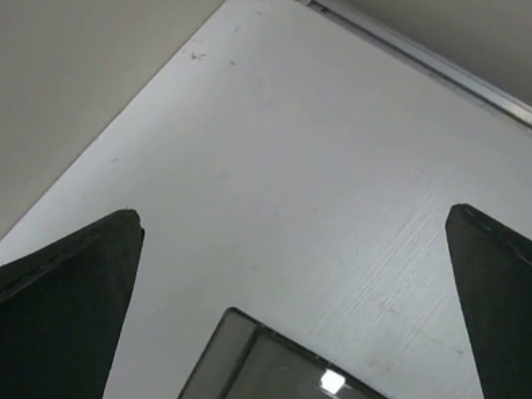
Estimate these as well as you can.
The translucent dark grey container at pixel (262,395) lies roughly 0.280 m from the fingertips.
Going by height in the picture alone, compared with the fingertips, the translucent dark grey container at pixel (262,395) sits lower.
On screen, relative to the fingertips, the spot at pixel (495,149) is higher.
